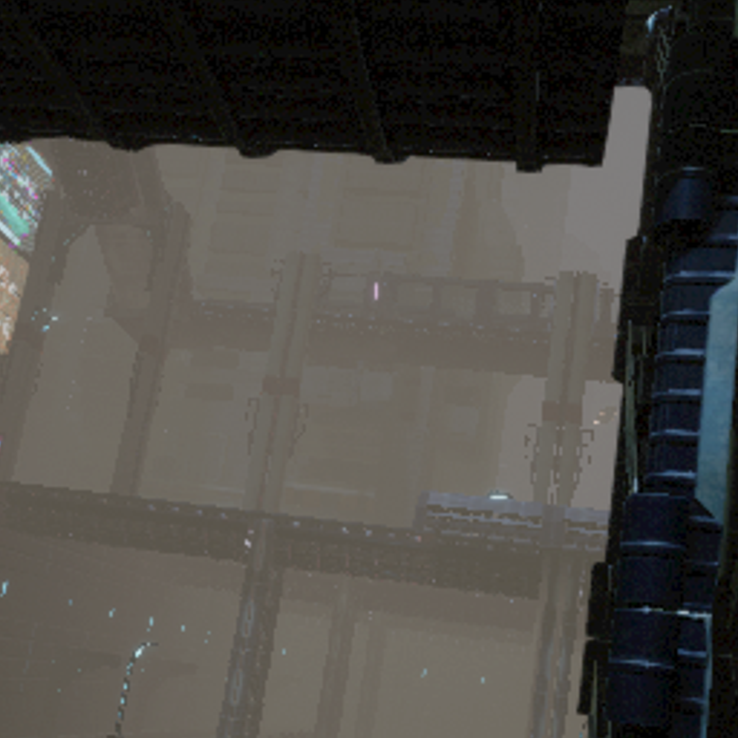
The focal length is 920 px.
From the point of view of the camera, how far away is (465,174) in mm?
77690

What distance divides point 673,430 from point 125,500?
39.9 m

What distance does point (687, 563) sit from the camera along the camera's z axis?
503cm

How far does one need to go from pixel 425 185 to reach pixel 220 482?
91.2 ft

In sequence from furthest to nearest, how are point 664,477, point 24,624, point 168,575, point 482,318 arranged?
1. point 168,575
2. point 482,318
3. point 24,624
4. point 664,477

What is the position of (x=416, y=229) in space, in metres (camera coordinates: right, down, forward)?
(3.74, -10.24, 72.98)

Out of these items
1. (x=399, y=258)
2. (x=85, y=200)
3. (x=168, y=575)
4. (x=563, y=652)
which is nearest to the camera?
(x=563, y=652)

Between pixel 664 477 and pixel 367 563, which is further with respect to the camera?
pixel 367 563

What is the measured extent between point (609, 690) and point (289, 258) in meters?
54.0

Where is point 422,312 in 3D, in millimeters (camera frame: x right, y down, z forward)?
(3340, -3138, 57687)

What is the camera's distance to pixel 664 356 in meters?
5.54

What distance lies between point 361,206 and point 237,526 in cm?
3853

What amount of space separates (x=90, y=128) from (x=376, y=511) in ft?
190

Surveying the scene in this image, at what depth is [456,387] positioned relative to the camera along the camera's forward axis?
71.9 m

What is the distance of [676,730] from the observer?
473cm

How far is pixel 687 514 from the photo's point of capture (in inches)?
202

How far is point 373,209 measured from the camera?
243ft

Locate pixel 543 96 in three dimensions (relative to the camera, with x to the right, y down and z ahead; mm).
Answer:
(1391, -2095, 7671)

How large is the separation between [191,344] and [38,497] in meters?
22.8

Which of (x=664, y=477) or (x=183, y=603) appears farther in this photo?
(x=183, y=603)

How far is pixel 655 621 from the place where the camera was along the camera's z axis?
4902mm

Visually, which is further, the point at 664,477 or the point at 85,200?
the point at 85,200

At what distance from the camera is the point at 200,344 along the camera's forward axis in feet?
211
